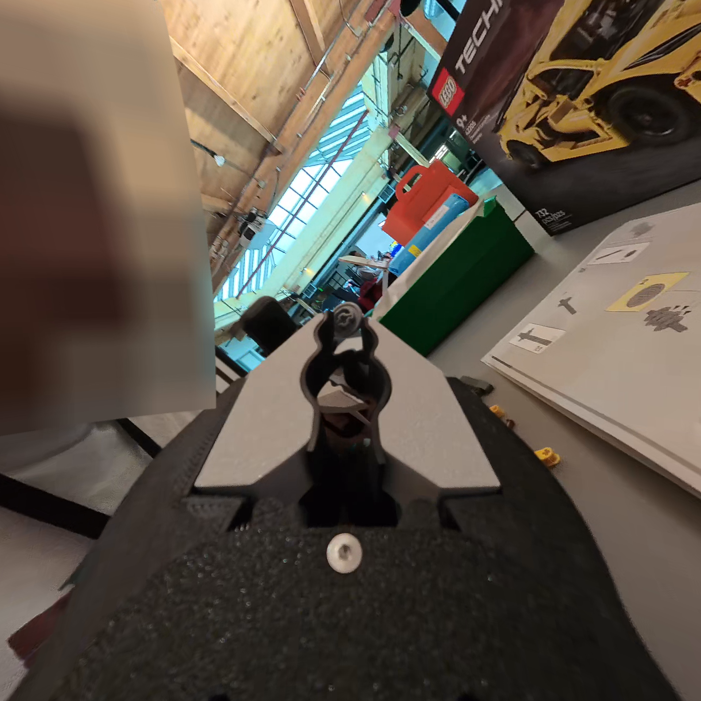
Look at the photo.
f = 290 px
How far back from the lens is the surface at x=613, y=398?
164 mm
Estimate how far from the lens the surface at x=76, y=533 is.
231 mm
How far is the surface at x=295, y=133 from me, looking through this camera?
4530 mm
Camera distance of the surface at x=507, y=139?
351 mm
